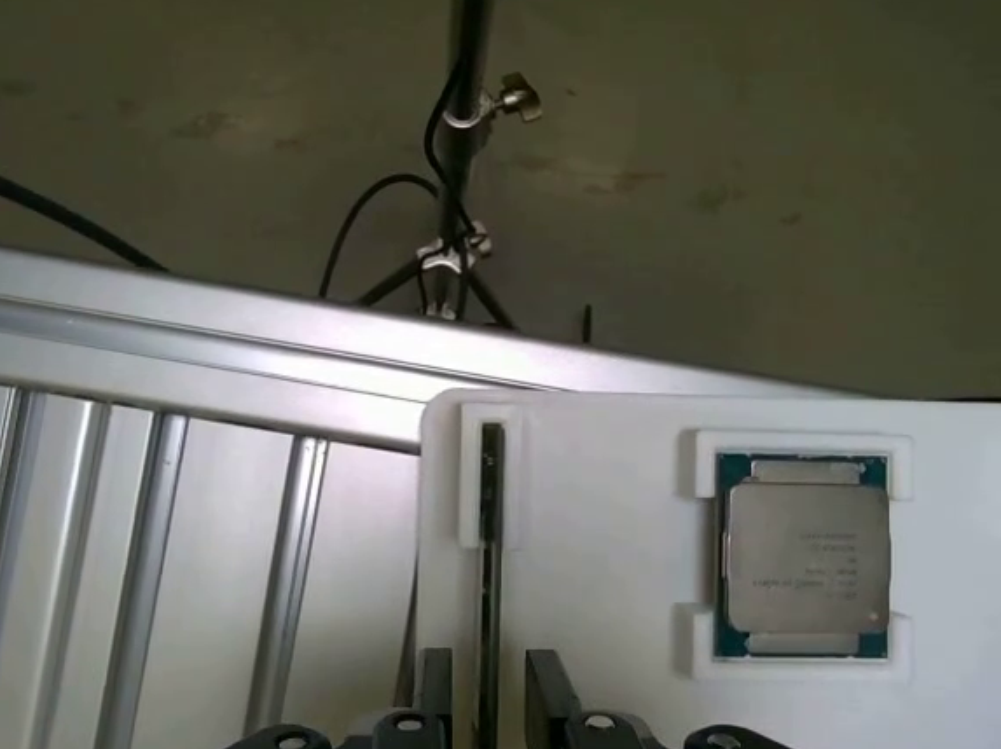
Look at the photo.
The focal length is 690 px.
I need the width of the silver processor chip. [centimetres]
approx. 4.2 centimeters

